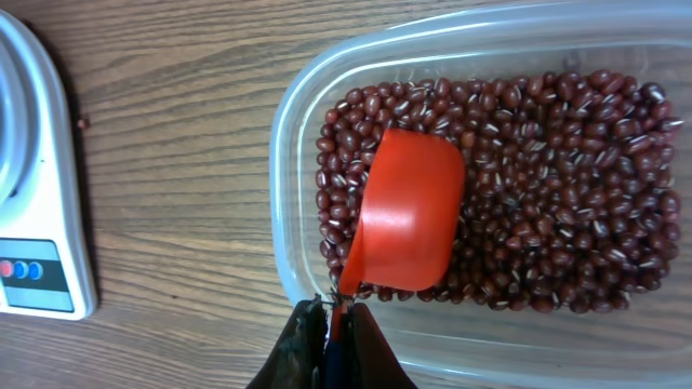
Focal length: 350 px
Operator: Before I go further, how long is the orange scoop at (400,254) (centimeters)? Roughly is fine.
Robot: Roughly 6 centimeters
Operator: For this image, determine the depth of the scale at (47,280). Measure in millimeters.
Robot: Roughly 243 millimeters
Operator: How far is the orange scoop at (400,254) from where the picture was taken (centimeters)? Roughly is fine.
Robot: Roughly 12 centimeters
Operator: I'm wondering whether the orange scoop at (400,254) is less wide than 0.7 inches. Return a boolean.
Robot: False
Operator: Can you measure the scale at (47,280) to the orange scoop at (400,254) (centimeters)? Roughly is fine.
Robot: Roughly 26 centimeters
